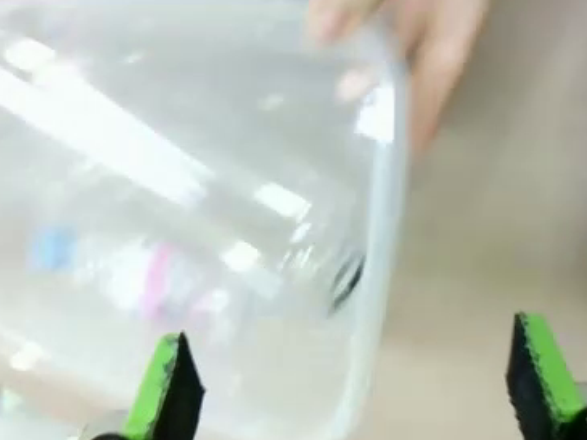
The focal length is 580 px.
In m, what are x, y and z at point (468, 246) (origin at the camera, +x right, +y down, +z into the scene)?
(0.126, 0.020, 0.407)

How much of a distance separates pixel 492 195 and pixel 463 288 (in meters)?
0.072

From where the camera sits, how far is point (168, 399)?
12.0cm

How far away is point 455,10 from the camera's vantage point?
0.249m

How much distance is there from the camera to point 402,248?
42.9cm

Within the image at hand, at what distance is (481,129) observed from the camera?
1.289ft

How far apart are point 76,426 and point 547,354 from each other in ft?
2.035

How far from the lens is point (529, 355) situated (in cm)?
12.3

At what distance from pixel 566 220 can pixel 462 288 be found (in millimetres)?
91

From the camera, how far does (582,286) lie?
37.5 centimetres

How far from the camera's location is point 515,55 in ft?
1.232

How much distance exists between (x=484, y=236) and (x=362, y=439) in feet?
0.652

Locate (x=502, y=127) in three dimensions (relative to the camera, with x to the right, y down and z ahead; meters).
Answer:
(0.145, -0.064, 0.386)

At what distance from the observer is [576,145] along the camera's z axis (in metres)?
0.366

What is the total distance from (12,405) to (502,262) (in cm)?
75.1

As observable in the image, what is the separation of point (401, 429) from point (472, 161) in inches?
8.70

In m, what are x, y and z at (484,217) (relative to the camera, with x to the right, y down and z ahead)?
(0.135, -0.001, 0.400)

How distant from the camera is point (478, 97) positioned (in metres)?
0.391
